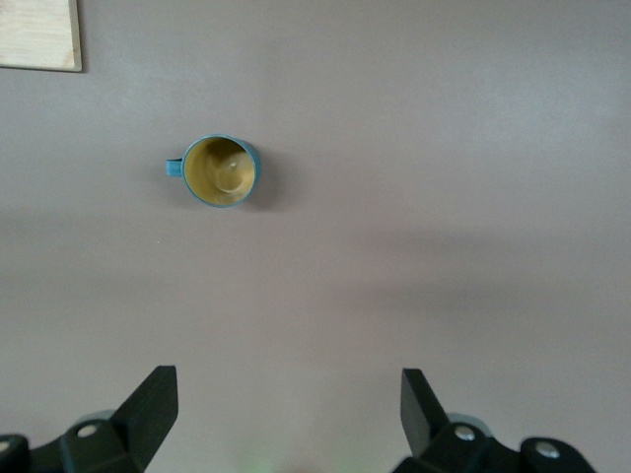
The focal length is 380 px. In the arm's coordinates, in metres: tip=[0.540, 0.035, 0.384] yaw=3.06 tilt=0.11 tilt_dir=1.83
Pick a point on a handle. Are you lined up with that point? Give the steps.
Handle: pixel (174, 165)
Where the gripper would land: (297, 221)
Offset right in the image ≈ -0.139 m
Offset up in the image ≈ 0.084 m
Image right, in the arm's axes = (cos(yaw), sin(yaw)) = (cos(3.06), sin(3.06)) = (-0.997, 0.082)
Image up, in the arm's axes = (-sin(yaw), cos(yaw)) = (-0.082, -0.997)
Move = offset right × image right + offset up × image up = -0.139 × (-0.997, 0.082) + 0.084 × (-0.082, -0.997) = (0.132, -0.095) m
Target = tip + move = (0.540, 0.035) + (0.132, -0.095) = (0.672, -0.060) m
Length of the move = √(0.132² + (-0.095)²) = 0.163 m
Lined up (within 0.02 m)? 0.163 ≥ 0.02, so no
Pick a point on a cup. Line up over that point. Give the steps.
Cup: pixel (218, 168)
Where the gripper would land: (297, 221)
Offset right in the image ≈ -0.107 m
Offset up in the image ≈ 0.077 m
Image right, in the arm's axes = (cos(yaw), sin(yaw)) = (cos(3.06), sin(3.06)) = (-0.997, 0.082)
Image up, in the arm's axes = (-sin(yaw), cos(yaw)) = (-0.082, -0.997)
Move = offset right × image right + offset up × image up = -0.107 × (-0.997, 0.082) + 0.077 × (-0.082, -0.997) = (0.100, -0.086) m
Target = tip + move = (0.540, 0.035) + (0.100, -0.086) = (0.640, -0.051) m
Length of the move = √(0.100² + (-0.086)²) = 0.132 m
Lined up already (within 0.02 m)? 0.132 ≥ 0.02, so no
